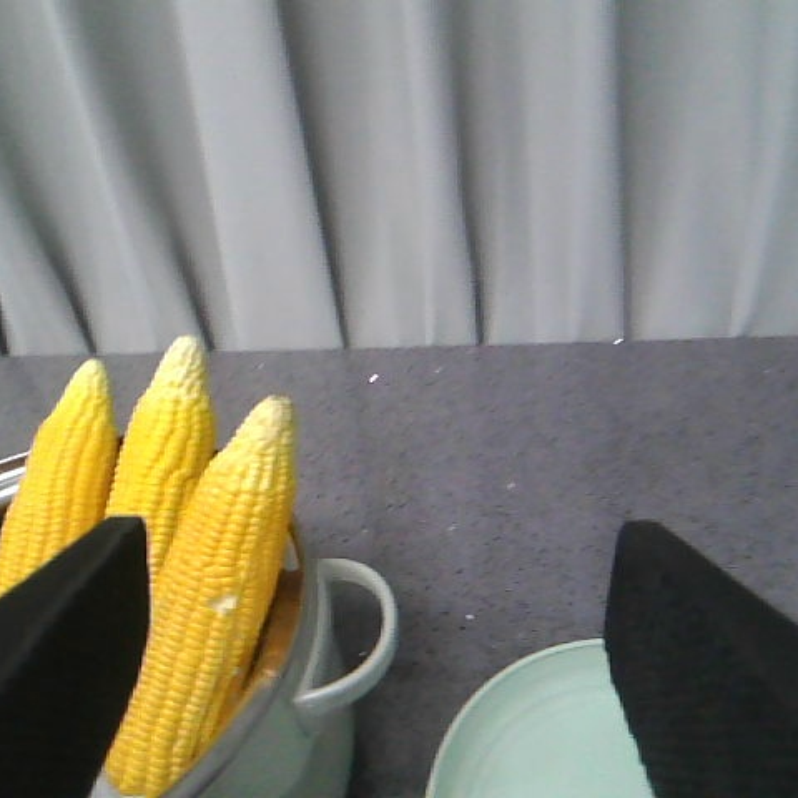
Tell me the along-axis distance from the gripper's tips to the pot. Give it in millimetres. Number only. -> 147
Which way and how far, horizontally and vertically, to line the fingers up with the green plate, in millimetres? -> right 81 / down 247
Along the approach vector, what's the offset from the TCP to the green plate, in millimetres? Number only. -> 222
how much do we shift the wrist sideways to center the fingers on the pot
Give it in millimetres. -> left 38
